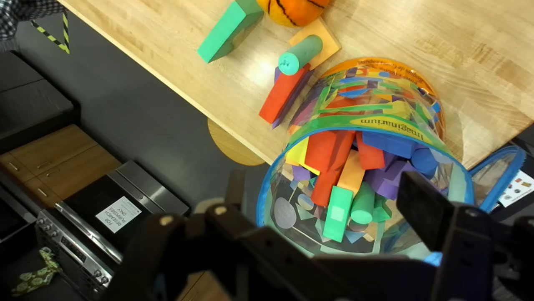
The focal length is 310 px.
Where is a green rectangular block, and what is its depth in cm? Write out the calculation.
Location: (340, 203)
Edges: (327, 211), (348, 216)
Span in pixels = √((348 − 327)² + (216 − 211)²) = 22 px
True span ≈ 3.9 cm
Distance = focal length × true span / span in pixels = 310 × 3.9 / 22 = 55.0 cm
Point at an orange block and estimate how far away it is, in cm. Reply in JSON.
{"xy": [286, 84], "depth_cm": 59.9}
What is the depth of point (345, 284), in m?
0.074
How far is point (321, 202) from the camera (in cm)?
58.4
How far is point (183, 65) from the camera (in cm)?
80.1
